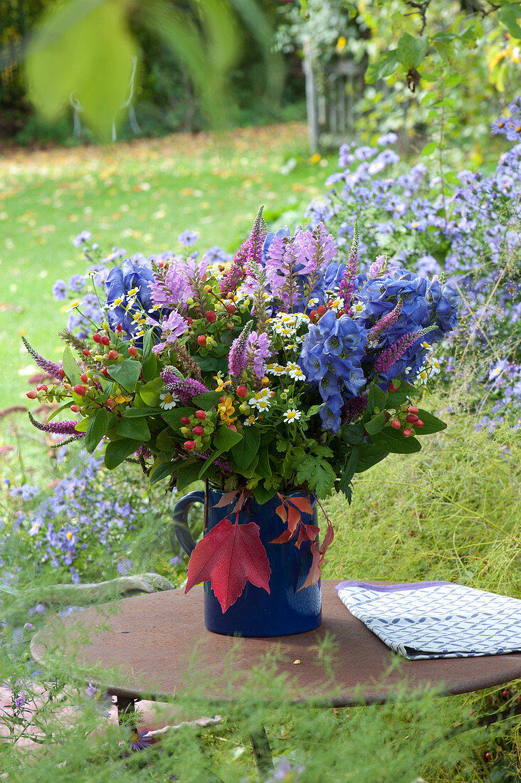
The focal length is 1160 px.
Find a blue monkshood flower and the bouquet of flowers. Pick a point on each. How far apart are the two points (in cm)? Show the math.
Blue monkshood flower: at (122, 296), depth ≈ 131.9 cm
Bouquet of flowers: at (255, 372), depth ≈ 122.8 cm
Difference across the image ≈ 17.5 cm
Depth difference = 131.9 − 122.8 = 9.1 cm
Total distance = √(difference across the image² + depth difference²) = √(17.5² + 9.1²) = 19.7 cm
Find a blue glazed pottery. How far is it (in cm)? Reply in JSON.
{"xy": [282, 578], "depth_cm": 129.4}
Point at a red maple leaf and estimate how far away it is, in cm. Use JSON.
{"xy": [230, 561], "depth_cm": 124.1}
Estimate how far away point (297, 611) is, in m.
1.314
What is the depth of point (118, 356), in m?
1.231
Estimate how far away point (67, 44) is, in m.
0.714
